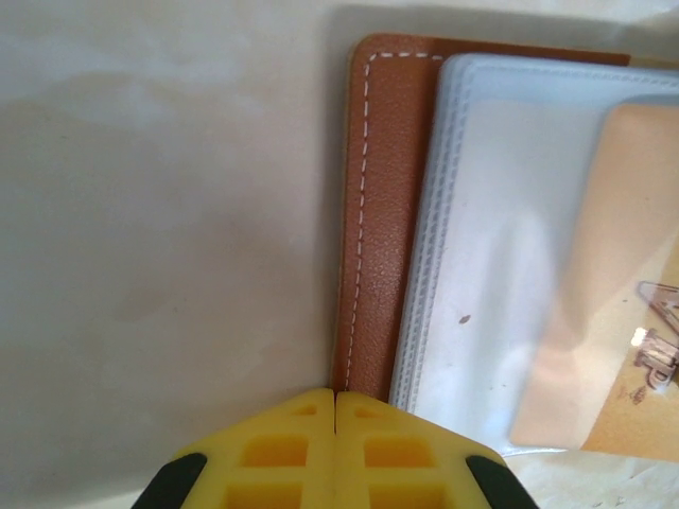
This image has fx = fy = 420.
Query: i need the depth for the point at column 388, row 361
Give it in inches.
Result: About 4 inches.
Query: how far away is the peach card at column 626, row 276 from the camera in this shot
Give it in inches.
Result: About 4 inches.
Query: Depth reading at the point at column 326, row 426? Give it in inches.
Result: About 3 inches.
